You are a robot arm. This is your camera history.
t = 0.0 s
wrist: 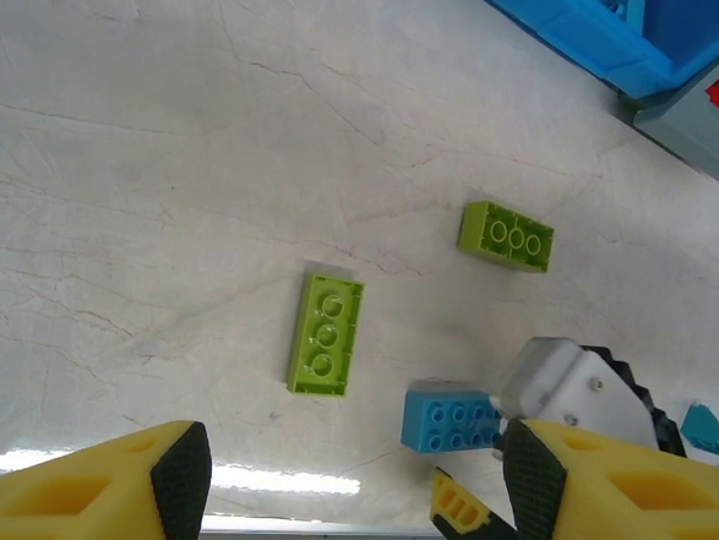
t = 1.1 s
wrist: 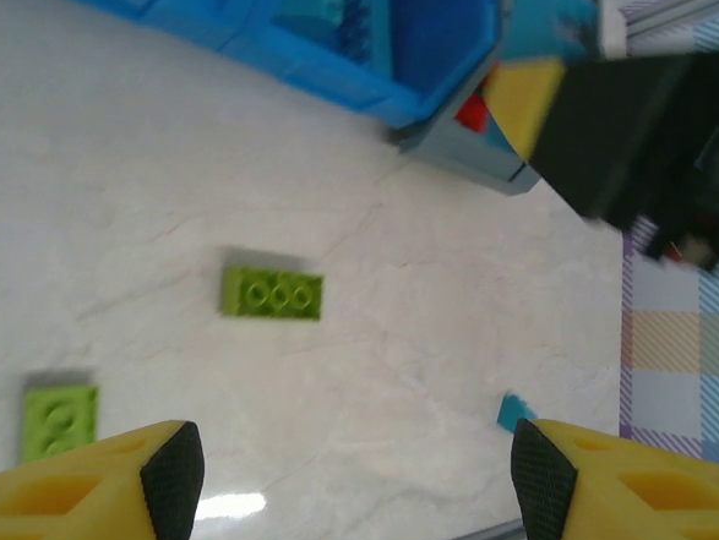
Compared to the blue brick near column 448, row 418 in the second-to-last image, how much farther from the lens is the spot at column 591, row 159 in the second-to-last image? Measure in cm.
9.0 centimeters
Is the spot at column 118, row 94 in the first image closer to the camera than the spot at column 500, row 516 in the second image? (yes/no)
yes
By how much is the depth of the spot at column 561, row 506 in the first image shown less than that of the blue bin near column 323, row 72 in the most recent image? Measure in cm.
22.6 centimeters
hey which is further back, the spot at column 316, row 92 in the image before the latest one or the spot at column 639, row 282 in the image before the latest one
the spot at column 639, row 282 in the image before the latest one
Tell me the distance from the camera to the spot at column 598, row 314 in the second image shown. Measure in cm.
64.1 centimeters
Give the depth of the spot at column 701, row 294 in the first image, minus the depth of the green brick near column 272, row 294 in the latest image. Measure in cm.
16.1 centimeters
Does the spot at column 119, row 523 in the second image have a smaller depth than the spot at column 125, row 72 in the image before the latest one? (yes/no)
yes
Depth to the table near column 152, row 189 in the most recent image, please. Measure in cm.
27.6 centimeters
